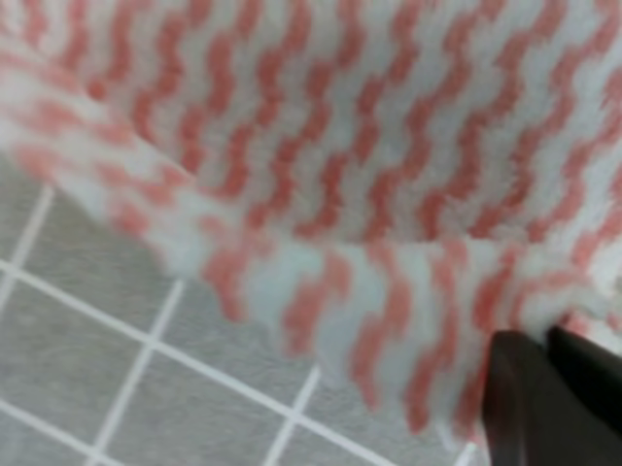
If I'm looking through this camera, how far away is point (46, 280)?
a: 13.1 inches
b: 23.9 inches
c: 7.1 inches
c
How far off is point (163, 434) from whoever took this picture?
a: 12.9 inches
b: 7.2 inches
b
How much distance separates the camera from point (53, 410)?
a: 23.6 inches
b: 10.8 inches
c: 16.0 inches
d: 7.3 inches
d
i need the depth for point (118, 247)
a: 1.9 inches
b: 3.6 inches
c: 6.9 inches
c
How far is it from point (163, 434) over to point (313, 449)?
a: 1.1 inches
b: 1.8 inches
b
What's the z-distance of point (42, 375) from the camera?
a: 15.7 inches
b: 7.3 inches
b
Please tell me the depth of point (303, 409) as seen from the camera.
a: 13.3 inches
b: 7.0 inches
b
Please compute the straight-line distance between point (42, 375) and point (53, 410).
0.5 inches
